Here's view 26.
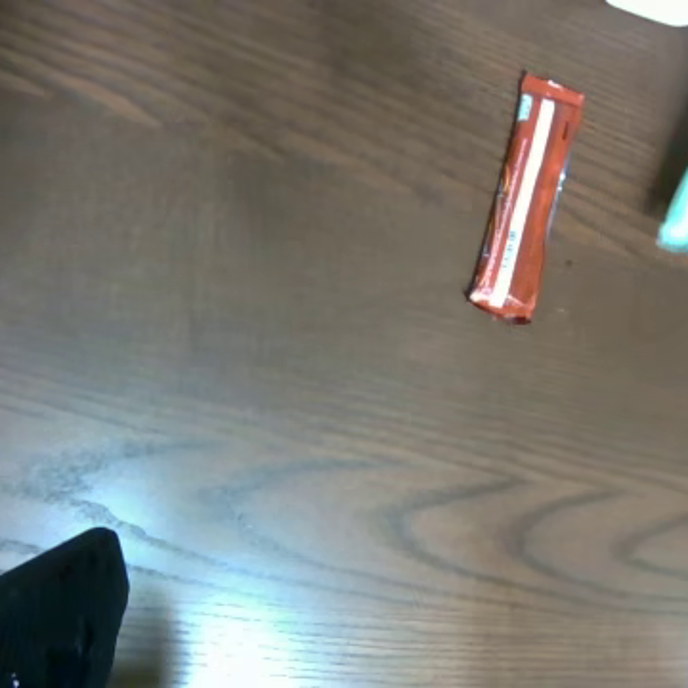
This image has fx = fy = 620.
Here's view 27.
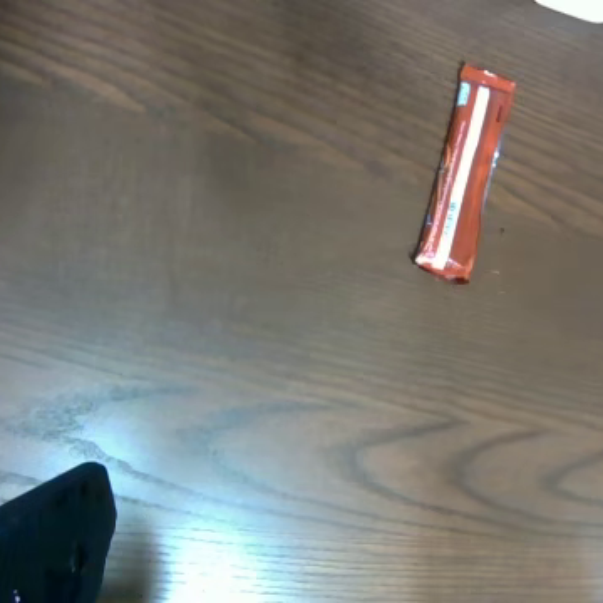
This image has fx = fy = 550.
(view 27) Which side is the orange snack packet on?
right
